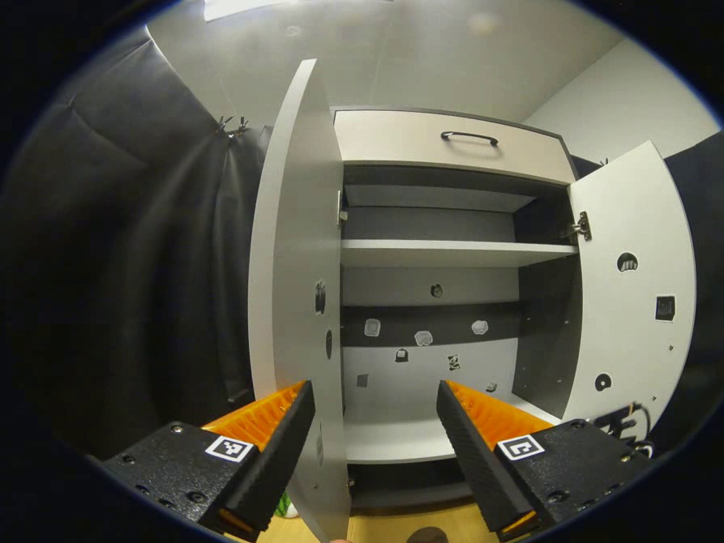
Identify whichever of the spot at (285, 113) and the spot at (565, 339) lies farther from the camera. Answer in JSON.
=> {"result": "spot at (565, 339)"}
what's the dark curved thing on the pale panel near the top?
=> it's a handle on the front of a drawer.
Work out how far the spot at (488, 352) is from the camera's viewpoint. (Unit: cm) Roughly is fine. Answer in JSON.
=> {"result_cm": 64}
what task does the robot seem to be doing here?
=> opening or closing cabinet doors
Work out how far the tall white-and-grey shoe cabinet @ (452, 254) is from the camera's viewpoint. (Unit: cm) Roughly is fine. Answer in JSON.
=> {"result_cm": 47}
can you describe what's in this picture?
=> a two-jawed gripper with orange inner pads faces a white and dark grey cabinet with its doors open, showing mostly bare shelves and some stickers, with black sheeting hung around it.
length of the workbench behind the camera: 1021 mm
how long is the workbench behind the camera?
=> the workbench behind the camera is 1021 mm long.
